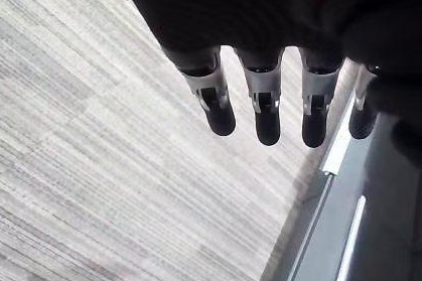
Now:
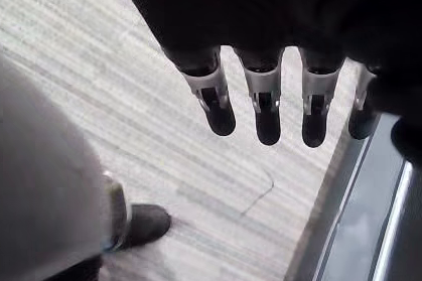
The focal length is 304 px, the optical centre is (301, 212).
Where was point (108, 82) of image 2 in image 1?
[12, 182]
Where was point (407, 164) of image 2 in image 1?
out of view
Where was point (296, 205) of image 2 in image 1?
out of view
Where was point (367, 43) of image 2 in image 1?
on the gripper
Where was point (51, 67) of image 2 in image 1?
out of view
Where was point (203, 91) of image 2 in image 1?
on the gripper
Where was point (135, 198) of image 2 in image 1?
out of view
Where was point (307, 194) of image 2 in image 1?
out of view
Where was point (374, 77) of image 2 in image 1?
on the gripper
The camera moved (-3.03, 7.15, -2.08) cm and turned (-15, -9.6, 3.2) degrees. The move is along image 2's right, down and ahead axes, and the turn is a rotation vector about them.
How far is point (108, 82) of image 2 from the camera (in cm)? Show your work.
Same point in image 1: (12, 182)
Lens distortion: small
Without the rotation = (12, 182) rotated by (15, 9.6, -3.2) degrees = (82, 121)
Disparity in y = 121 - 82 = 39 px
Pixels from centre = 121 - 212 = -91 px
Depth = (focal length * move down - pixels from centre * move ahead) / disparity = (304 * 7.15 - (-91) * (-2.08)) / 39 = (2173.6 - 189.28) / 39 = 1984.32 / 39 = 50.9 cm
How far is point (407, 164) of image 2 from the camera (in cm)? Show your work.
Same point in image 1: out of view, so can't triangulate
Estimated depth: about 59.8 cm
